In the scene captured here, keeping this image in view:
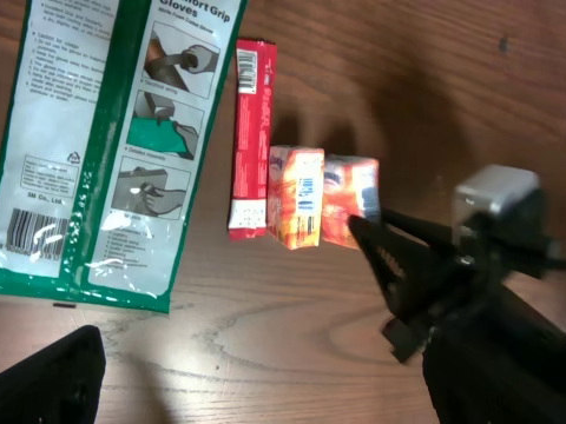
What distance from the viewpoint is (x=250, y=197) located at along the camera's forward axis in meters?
0.310

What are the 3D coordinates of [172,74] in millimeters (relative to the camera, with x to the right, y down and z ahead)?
(-78, -97, 267)

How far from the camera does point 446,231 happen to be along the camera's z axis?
0.272m

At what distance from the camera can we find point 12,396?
6.0 cm

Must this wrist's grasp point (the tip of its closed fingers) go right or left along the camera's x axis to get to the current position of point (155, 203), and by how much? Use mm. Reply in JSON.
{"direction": "left", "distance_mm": 89}

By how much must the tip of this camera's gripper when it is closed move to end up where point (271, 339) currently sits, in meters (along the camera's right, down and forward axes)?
(-0.005, 0.086, 0.263)

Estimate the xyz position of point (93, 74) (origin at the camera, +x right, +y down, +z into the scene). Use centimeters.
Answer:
(-12.8, -9.3, 25.0)

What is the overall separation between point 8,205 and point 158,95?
0.415ft

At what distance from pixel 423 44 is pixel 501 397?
348mm

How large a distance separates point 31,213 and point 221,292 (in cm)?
15.8

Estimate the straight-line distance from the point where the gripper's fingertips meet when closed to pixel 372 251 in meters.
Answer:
0.207

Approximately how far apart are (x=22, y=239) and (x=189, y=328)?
14.8 centimetres

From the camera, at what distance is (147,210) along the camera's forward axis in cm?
27.8

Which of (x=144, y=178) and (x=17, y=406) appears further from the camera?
(x=144, y=178)

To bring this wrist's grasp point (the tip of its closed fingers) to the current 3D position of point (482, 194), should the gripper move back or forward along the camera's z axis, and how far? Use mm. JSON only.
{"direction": "forward", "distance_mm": 109}

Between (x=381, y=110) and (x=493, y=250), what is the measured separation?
17.9 cm

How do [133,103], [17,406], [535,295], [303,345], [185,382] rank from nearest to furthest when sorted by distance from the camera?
[17,406] < [133,103] < [185,382] < [303,345] < [535,295]

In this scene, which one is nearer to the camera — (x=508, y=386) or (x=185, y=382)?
(x=508, y=386)

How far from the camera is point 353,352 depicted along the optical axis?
0.394 metres

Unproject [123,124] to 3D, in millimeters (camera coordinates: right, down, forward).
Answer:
(-112, -61, 261)

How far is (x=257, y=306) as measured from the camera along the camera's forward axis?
0.346m

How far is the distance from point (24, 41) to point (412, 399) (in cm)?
49.1

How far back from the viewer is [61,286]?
0.269 metres

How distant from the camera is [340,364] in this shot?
39.1 cm

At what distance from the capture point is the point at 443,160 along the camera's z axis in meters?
0.385

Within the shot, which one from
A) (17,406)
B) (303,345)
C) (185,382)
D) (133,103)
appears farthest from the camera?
(303,345)

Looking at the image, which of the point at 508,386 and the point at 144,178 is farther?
the point at 144,178
